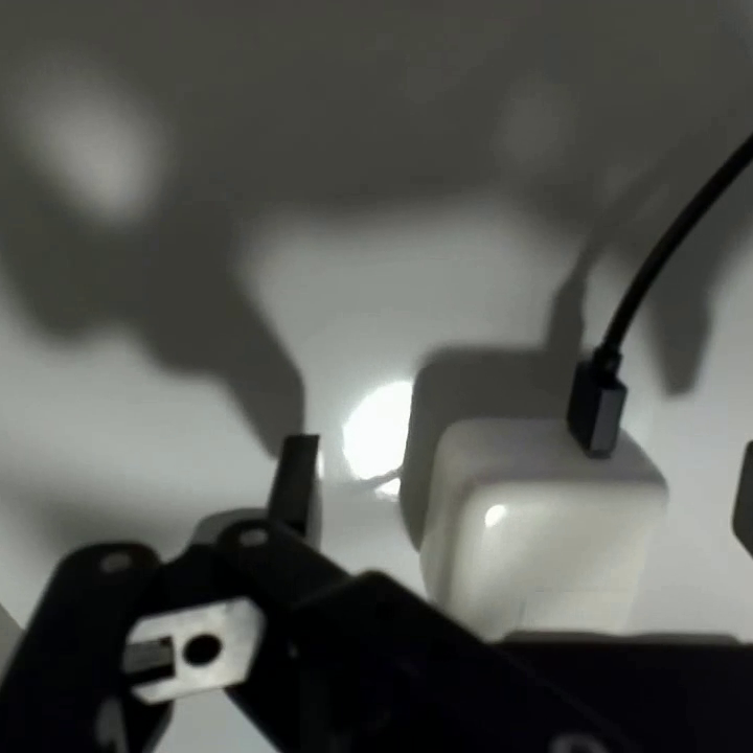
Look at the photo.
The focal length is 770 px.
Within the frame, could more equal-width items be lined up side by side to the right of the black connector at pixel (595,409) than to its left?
no

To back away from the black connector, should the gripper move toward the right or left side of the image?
left

